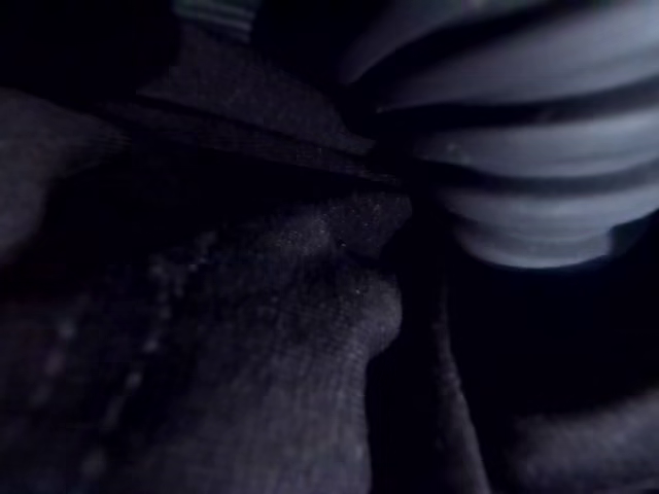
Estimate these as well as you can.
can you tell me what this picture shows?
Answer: it's a dim, blurry close-up of dark, rumpled fabric with a pale grey ribbed part at the upper right.
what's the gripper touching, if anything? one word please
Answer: unclear
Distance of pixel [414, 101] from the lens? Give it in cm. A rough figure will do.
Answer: 6 cm.
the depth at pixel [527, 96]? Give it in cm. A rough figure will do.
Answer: 6 cm.
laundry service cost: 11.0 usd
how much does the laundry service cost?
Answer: 11.0 usd
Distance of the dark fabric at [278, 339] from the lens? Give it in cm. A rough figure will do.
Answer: 5 cm.
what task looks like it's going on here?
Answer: it's hard to tell, but it may be handling some cloth or clothing.
